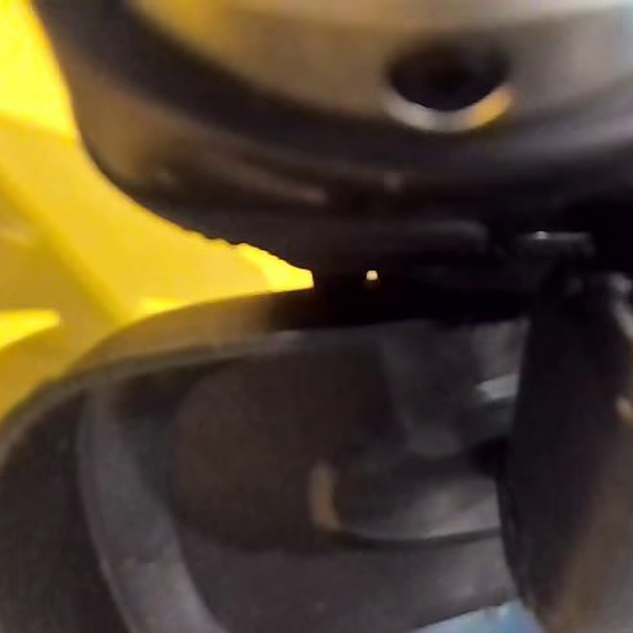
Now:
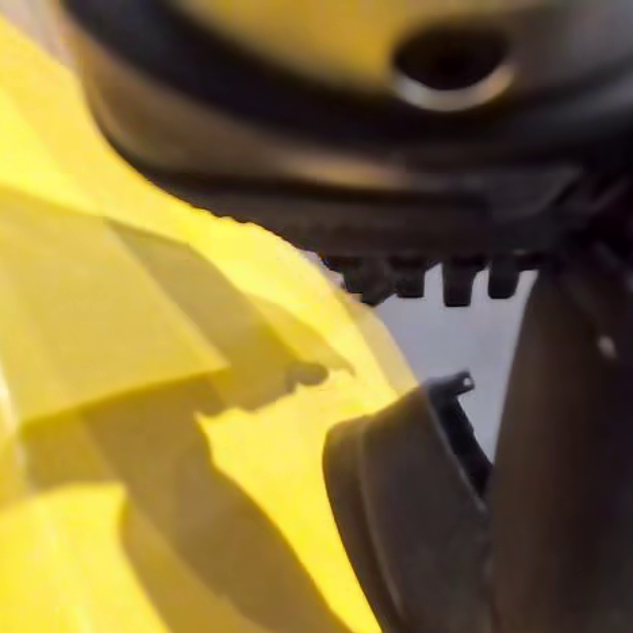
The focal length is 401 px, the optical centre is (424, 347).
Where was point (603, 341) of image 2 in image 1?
on the gripper
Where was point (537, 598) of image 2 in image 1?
on the gripper
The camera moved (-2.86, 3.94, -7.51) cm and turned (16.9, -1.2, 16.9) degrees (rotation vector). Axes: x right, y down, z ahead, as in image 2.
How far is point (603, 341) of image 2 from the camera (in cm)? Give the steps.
Match in image 1: it moves with the camera, so can't triangulate
Estimated depth ≈ 5.0 cm
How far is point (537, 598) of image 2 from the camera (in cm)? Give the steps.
Match in image 1: it moves with the camera, so can't triangulate
Estimated depth ≈ 6.5 cm
